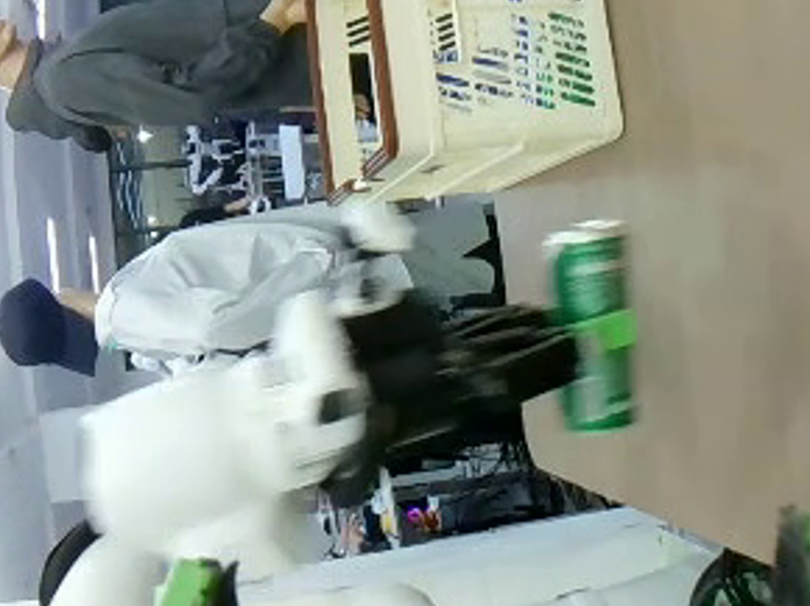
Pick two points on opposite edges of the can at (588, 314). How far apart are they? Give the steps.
Physical size ≈ 13.6 cm
Edge pixels: (585, 224), (593, 431)
Apparent size = sqrt((593 - 585)^2 + (431 - 224)^2) = 207 px
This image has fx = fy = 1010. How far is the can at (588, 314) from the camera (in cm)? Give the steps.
Distance from the camera = focal length * physical size / apparent size = 1010 * 13.6 / 207 = 66.4 cm
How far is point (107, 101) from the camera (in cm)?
187.1
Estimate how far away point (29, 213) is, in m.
5.101
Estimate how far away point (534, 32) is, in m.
0.813
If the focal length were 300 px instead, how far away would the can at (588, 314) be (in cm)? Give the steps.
Distance from the camera = focal length * physical size / apparent size = 300 * 13.6 / 207 = 19.7 cm
